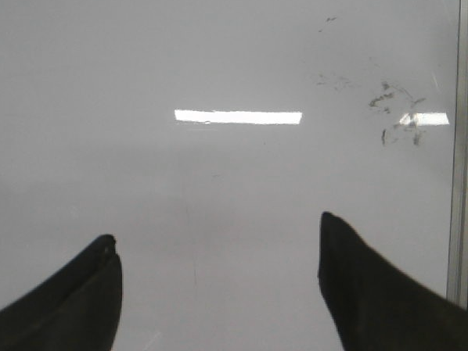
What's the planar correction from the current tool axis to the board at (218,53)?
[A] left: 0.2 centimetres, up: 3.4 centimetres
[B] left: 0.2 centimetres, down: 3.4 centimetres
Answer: A
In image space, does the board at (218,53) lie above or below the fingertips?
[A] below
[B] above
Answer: B
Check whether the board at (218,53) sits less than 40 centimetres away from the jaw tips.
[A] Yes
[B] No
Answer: A
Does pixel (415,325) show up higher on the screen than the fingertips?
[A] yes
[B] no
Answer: B
